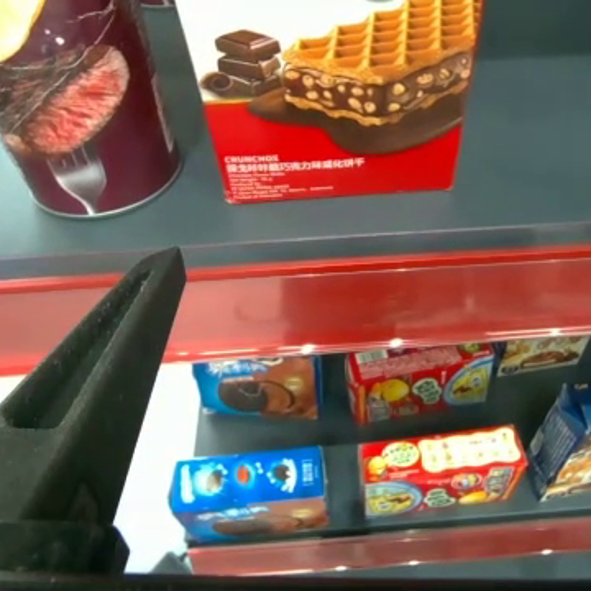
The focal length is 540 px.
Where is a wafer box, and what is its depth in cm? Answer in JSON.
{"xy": [334, 79], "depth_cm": 18.3}
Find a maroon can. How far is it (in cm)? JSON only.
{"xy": [51, 58], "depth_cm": 17.5}
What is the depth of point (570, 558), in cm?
54.4
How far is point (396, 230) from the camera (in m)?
0.211
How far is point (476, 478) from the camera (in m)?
0.481
